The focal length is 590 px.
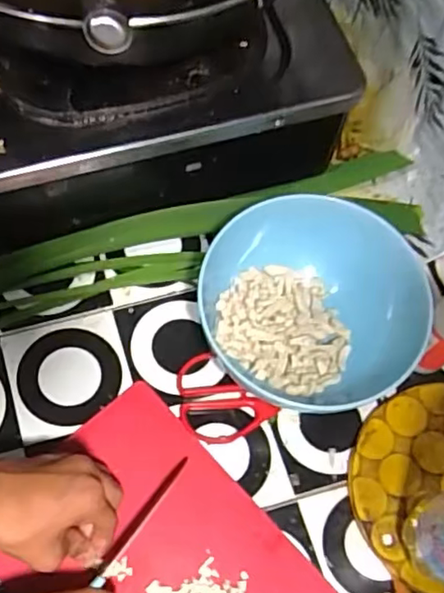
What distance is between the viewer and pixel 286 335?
0.485 metres

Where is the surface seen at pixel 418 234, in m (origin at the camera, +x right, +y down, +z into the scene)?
(0.171, -0.051, 0.554)

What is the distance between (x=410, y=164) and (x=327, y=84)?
0.431 feet

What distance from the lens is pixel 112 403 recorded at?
47.0 cm

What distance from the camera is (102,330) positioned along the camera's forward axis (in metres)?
0.499

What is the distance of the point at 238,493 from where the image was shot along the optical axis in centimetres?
44.7

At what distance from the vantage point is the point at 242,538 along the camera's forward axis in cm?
42.9

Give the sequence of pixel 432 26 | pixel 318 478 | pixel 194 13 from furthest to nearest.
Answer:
pixel 432 26 → pixel 318 478 → pixel 194 13

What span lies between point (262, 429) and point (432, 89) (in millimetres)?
325

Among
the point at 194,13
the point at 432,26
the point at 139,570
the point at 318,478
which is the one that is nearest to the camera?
the point at 194,13

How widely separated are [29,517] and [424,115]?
470mm

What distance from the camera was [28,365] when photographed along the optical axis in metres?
0.481

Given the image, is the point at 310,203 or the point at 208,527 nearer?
the point at 208,527

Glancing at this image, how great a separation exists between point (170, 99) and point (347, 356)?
0.795 ft

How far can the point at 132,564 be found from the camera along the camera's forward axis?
1.350 ft

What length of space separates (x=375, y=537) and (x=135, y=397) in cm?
21.6

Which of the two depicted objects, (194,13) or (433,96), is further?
(433,96)

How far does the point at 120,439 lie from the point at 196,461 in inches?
2.51

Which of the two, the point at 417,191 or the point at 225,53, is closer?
the point at 225,53

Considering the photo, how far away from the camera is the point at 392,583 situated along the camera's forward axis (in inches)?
16.75

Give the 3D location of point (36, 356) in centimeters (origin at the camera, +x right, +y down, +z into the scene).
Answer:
(-15.6, 5.0, 48.5)

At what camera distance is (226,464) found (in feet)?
1.500

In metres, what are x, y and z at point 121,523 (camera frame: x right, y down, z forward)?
(-0.075, 0.171, 0.421)
